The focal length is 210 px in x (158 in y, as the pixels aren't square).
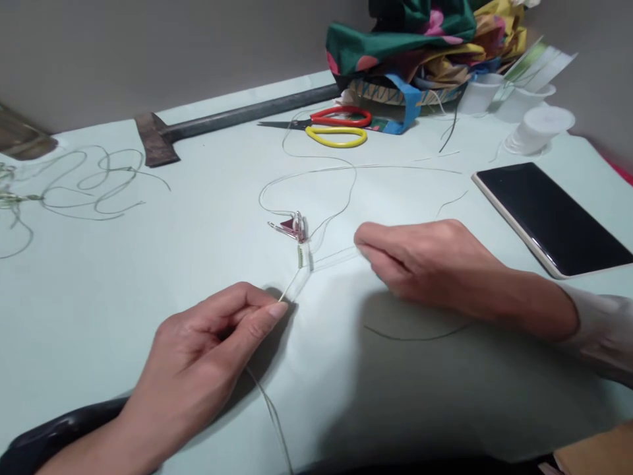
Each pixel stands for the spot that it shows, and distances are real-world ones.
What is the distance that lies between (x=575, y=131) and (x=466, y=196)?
20.6 centimetres

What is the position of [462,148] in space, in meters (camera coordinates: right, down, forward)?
(0.190, -0.152, 0.241)

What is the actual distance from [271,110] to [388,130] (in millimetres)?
176

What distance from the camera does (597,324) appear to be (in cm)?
9.3

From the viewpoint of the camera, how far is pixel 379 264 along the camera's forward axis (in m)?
0.150

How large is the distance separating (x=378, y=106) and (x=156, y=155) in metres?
0.328

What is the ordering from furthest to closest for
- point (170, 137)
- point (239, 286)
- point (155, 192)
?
point (170, 137) → point (155, 192) → point (239, 286)

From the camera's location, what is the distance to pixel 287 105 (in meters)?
0.317

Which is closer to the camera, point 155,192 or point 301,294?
point 301,294

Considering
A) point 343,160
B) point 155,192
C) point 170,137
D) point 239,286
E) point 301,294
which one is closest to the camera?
point 239,286

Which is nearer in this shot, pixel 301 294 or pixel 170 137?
pixel 301 294

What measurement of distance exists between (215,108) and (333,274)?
0.362 m

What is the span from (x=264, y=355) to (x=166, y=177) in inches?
11.80

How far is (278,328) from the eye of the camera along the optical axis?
7.38 inches

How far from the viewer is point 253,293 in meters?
0.158

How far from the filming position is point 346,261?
203 mm

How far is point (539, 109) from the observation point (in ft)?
0.622

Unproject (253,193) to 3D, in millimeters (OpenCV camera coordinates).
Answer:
(-72, -70, 263)

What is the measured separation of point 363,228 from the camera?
144mm

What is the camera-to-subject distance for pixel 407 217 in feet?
0.693

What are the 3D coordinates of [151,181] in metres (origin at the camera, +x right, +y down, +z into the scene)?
(-0.205, -0.095, 0.302)

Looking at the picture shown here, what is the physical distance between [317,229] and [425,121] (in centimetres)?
25.9
